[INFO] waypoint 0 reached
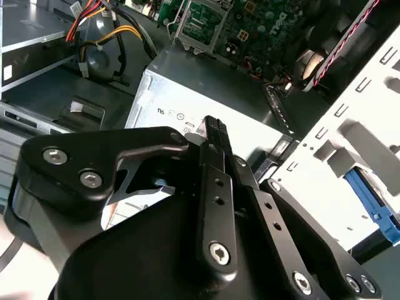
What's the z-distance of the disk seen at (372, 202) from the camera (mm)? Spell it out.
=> three hundred twenty millimetres
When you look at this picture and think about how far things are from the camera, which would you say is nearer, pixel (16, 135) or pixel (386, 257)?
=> pixel (16, 135)
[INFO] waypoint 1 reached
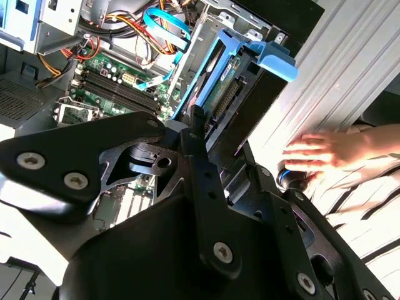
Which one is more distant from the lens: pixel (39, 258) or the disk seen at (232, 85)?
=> the disk seen at (232, 85)
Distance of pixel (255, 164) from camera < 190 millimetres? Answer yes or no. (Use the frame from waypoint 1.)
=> yes
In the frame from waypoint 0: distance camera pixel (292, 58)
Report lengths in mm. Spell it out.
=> two hundred fifty-five millimetres
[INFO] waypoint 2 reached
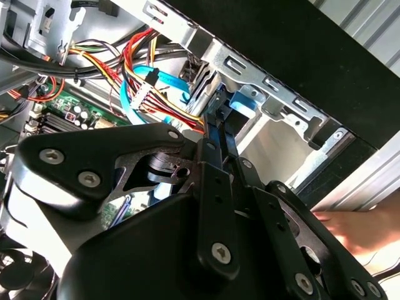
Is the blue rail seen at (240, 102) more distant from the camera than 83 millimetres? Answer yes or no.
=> yes
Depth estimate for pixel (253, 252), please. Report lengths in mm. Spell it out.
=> seventy-nine millimetres
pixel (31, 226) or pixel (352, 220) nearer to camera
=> pixel (31, 226)
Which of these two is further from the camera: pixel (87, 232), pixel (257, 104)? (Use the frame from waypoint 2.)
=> pixel (257, 104)
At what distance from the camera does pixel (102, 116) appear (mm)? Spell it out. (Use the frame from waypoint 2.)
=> three hundred seven millimetres
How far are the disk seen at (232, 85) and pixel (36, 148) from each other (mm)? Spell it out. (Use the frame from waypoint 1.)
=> ninety-eight millimetres
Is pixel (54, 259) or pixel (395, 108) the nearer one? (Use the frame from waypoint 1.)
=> pixel (54, 259)
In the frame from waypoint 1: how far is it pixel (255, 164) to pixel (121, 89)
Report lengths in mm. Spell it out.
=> three hundred forty-nine millimetres
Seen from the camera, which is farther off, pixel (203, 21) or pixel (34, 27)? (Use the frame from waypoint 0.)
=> pixel (203, 21)
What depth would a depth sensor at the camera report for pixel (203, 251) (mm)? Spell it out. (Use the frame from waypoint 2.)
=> sixty-two millimetres
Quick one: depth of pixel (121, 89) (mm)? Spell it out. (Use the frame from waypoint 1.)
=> four hundred twenty-four millimetres
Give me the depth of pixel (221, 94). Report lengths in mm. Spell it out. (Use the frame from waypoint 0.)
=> two hundred twenty-three millimetres
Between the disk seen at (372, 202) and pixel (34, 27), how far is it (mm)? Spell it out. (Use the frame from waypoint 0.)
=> four hundred forty-five millimetres
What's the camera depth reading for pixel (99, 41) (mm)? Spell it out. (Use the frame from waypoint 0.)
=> two hundred sixty-eight millimetres
